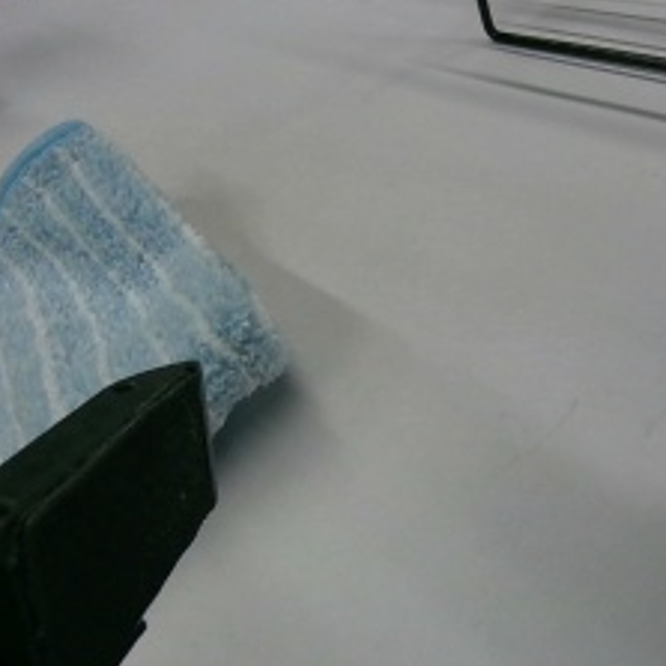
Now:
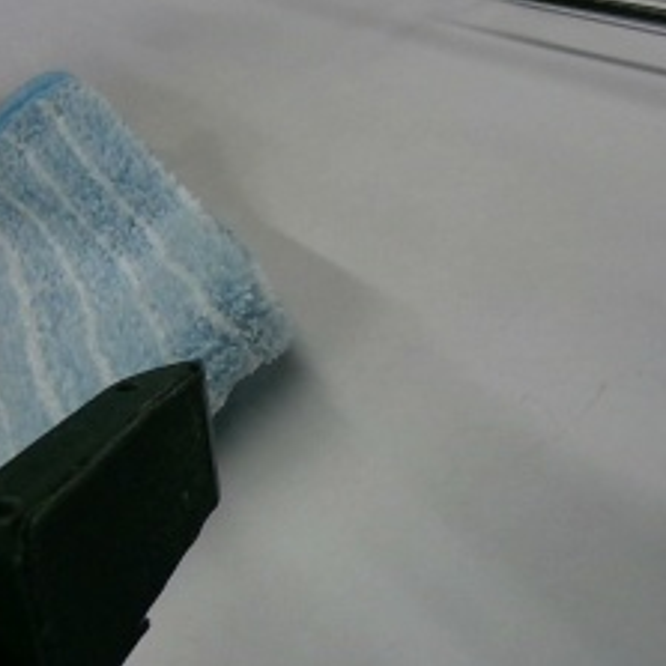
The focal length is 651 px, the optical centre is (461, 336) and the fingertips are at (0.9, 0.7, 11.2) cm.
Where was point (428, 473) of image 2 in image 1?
[413, 486]
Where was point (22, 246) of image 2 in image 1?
[38, 282]
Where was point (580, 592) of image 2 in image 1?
[557, 594]
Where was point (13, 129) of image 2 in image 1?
[32, 175]
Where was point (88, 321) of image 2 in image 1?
[99, 349]
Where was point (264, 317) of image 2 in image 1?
[261, 343]
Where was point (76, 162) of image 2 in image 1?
[89, 204]
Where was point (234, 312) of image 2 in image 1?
[232, 338]
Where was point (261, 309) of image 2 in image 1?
[257, 335]
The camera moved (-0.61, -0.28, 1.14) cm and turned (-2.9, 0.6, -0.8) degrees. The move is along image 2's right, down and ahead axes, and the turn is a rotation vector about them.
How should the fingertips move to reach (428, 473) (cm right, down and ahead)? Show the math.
Same point in image 1: (413, 486)
Lens distortion: small
With the camera's turn undone = (413, 486) rotated by (2.9, -0.6, 0.8) degrees = (405, 451)
Shift in x = 405 - 428 = -23 px
Pixels from centre = 405 - 461 = -56 px
Depth = (focal length * move right - pixels from centre * move ahead) / shift = (651 * (-0.61) - (-56) * 1.14) / (-23) = (-397.11 - (-63.84)) / (-23) = -333.27 / (-23) = 14.5 cm
Right of the camera = (x - centre x) * depth / focal length = (428 - 461) * 14.5 / 651 = -0.7 cm
Down from the camera = (y - centre y) * depth / focal length = (473 - 336) * 14.5 / 651 = 3.1 cm
Offset = (right, down, depth) - fingertips = (-0.7, 3.1, 14.5) - (0.9, 0.7, 11.2) = (-1.6, 2.4, 3.3) cm
If I closed now, would that point be between the fingertips? no
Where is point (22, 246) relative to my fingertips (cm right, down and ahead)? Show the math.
Same point in image 1: (38, 282)
Lens distortion: small
With the camera's turn undone = (38, 282) rotated by (2.9, -0.6, 0.8) degrees = (27, 242)
Shift in x = 27 - 22 = 5 px, too small to triangulate
Depth: about 20.2 cm
Right of the camera: about -13.8 cm
Down from the camera: about -2.8 cm
Offset = (right, down, depth) - fingertips = (-13.8, -2.8, 20.2) - (0.9, 0.7, 11.2) = (-14.7, -3.5, 9.0) cm
If I closed now, would that point be between the fingertips? no
